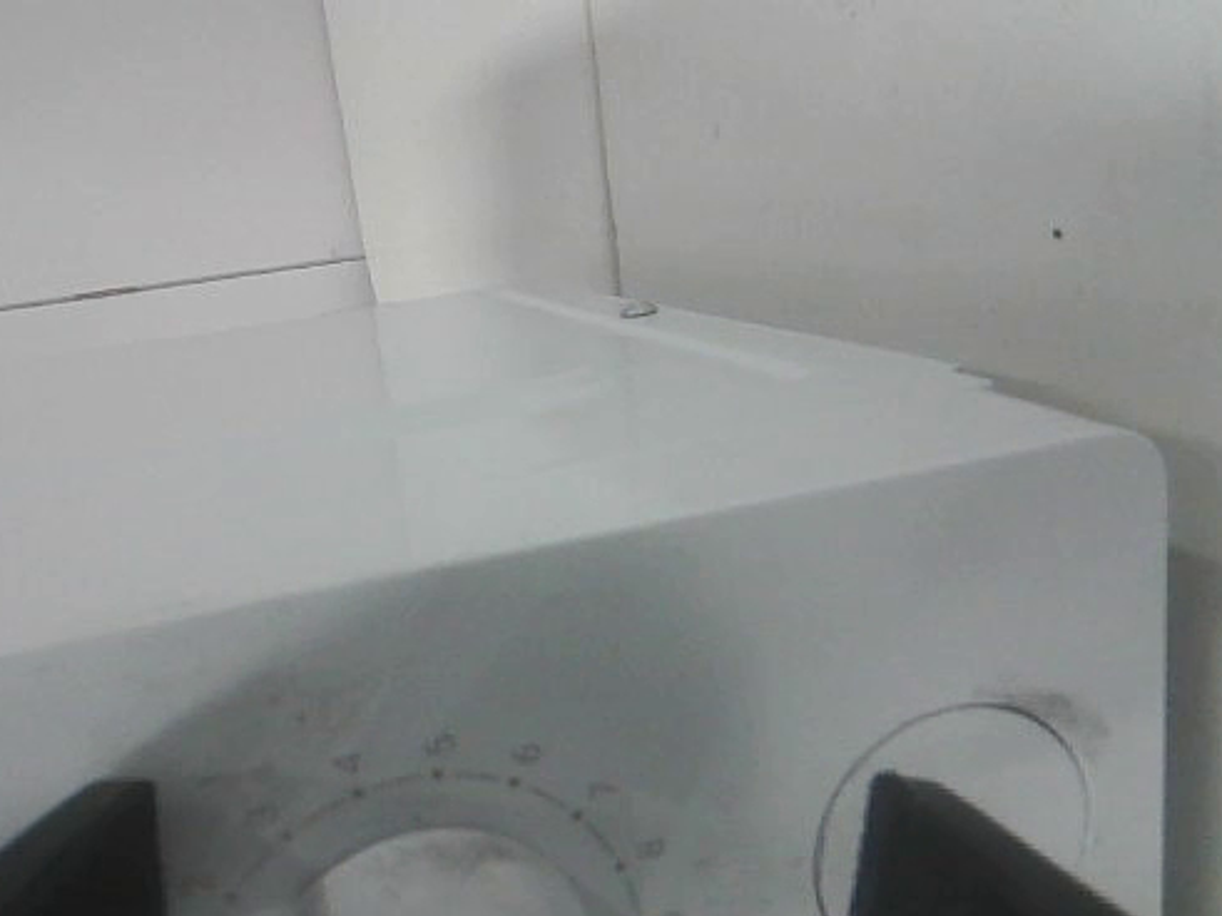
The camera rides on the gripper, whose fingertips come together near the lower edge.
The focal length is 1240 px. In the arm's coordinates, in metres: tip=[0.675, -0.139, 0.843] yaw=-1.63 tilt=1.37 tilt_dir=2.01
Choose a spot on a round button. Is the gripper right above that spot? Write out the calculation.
Round button: pixel (1011, 767)
Going straight down, the gripper lands at: (502, 875)
Gap right in the picture ≈ -0.006 m, ignoring height (the point only appears right of the landing spot because of the viewpoint)
Gap up in the picture ≈ -0.012 m, ignoring height (the point only appears above the landing spot because of the viewpoint)
Picture right, in the arm's axes = (cos(yaw), sin(yaw)) = (cos(-1.63), sin(-1.63)) = (-0.059, -0.998)
Picture up, in the arm's axes = (-sin(yaw), cos(yaw)) = (0.998, -0.059)
Move = gap right × picture right + gap up × picture up = -0.006 × (-0.059, -0.998) + (-0.012) × (0.998, -0.059) = (-0.012, 0.007) m
Goal = tip + move = (0.675, -0.139) + (-0.012, 0.007) = (0.663, -0.132) m
Length of the move = √((-0.012)² + 0.007²) = 0.014 m
Lined up (within 0.02 m)? 0.014 < 0.02, so yes
